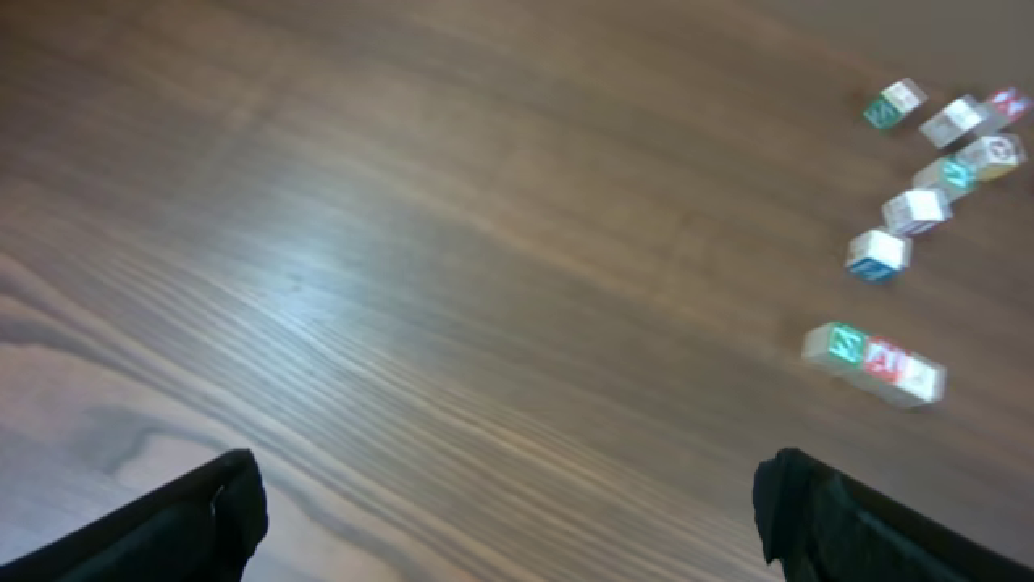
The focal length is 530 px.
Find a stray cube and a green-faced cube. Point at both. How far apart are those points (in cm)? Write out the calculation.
Stray cube: at (878, 253), depth ≈ 43.8 cm
Green-faced cube: at (834, 341), depth ≈ 40.5 cm
Offset across the image ≈ 9.1 cm
Depth offset = 43.8 − 40.5 = 3.3 cm
Straight-line distance = √(offset across the image² + depth offset²) = √(9.1² + 3.3²) = 9.7 cm
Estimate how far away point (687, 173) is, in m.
0.480
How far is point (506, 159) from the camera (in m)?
0.466
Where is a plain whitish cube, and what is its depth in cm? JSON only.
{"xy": [963, 113], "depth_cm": 50.3}
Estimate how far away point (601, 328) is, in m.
0.416
